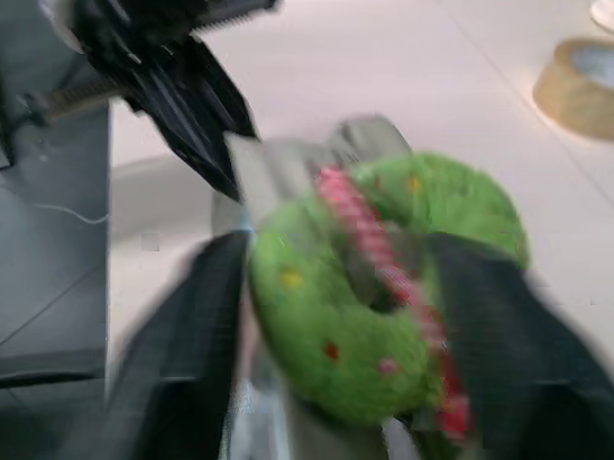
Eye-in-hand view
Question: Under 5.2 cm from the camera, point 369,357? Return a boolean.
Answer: false

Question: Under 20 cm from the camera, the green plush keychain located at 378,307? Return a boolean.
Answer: true

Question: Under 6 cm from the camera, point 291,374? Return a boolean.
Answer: false

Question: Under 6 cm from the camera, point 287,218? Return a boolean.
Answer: false

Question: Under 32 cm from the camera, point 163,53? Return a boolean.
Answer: true

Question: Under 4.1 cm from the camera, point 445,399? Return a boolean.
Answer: false

